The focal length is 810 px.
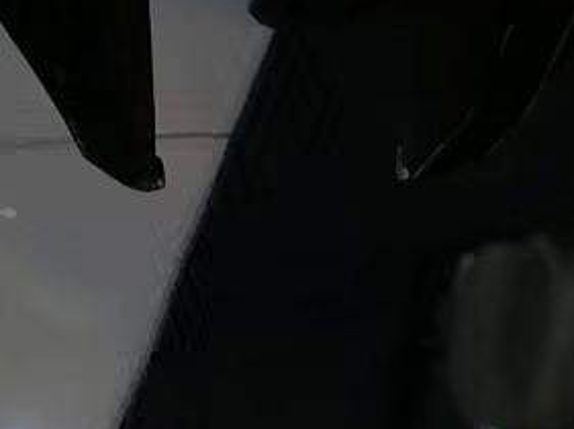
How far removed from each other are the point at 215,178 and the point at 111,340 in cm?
15.7

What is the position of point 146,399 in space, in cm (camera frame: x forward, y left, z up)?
(61.6, 10.9, -14.4)

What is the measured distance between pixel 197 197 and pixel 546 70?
1.945 ft

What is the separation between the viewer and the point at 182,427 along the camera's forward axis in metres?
0.608

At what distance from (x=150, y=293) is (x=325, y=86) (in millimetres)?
226

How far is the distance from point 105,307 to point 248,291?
0.116 m

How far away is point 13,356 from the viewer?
2.071ft

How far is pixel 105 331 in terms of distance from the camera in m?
0.635

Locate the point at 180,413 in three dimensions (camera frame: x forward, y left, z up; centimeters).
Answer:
(61.1, 8.1, -15.3)

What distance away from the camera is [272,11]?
716mm

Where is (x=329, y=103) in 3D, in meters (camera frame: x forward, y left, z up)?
(0.692, -0.034, 0.091)

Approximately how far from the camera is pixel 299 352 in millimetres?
622

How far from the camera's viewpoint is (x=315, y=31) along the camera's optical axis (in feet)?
2.348

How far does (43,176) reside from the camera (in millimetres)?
683

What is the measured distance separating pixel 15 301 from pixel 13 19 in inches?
23.94

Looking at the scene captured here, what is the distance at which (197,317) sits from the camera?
637 mm

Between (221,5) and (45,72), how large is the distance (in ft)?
2.175

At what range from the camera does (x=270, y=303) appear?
63.8cm
